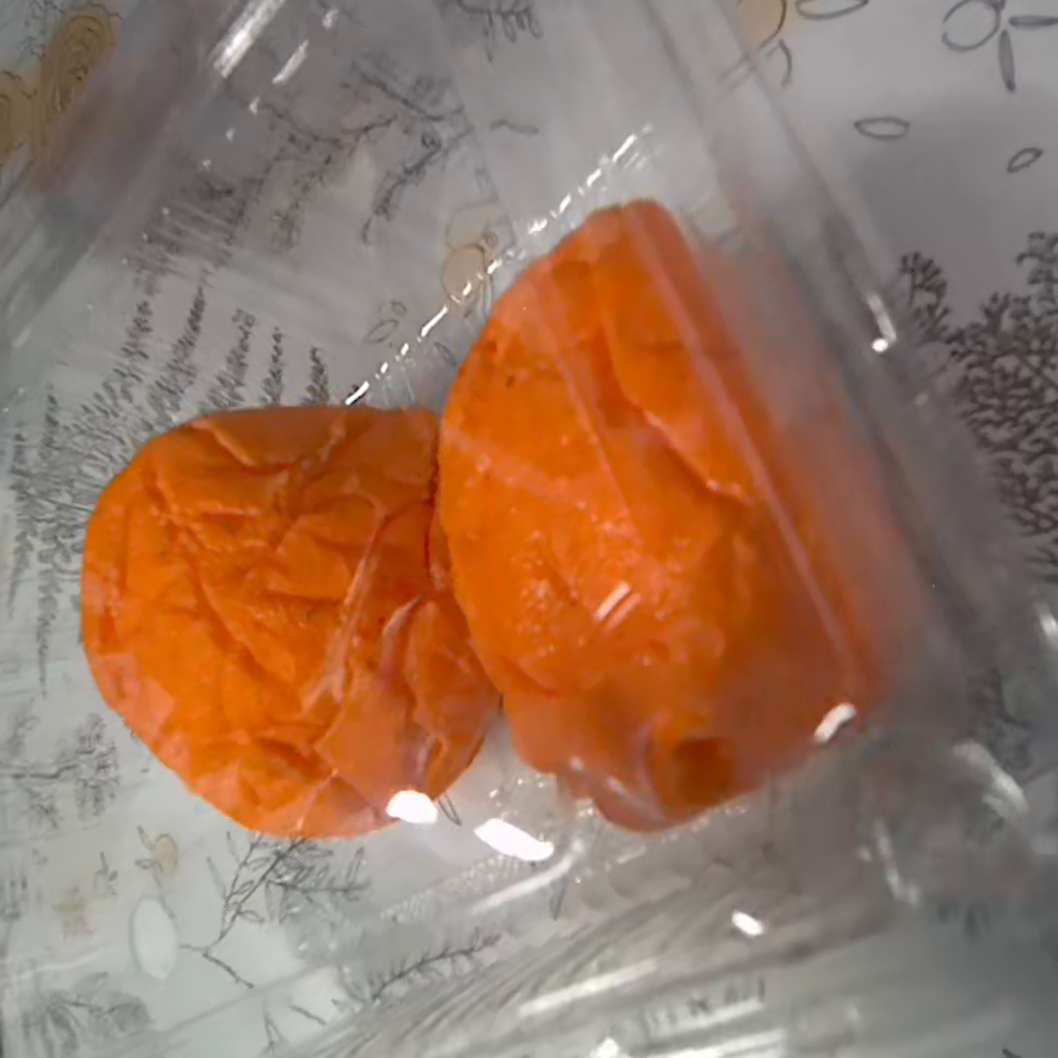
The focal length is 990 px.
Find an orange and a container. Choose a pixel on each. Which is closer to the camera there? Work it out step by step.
Orange: at (272, 623), depth ≈ 12.8 cm
Container: at (429, 55), depth ≈ 18.7 cm
Compare the depths: 12.8 < 18.7
Closer to the camera: orange
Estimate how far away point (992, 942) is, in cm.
12.4
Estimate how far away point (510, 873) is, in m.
0.169
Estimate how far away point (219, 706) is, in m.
0.130
